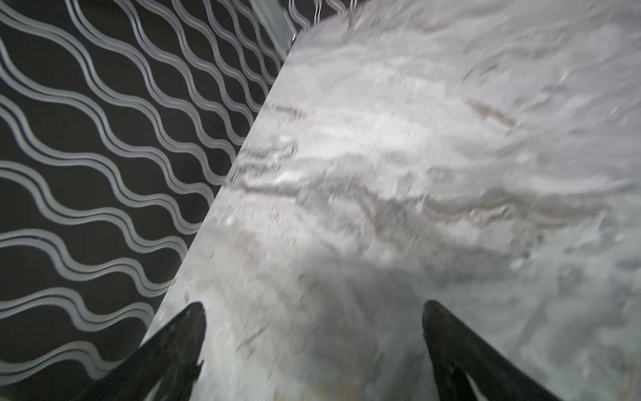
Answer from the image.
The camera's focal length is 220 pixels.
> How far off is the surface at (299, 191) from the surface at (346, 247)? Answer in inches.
3.1 in.
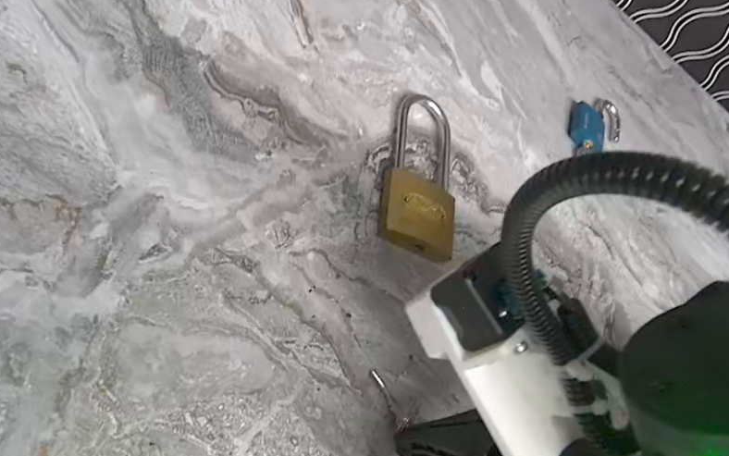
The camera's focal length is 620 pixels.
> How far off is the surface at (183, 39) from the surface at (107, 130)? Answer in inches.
3.1 in.
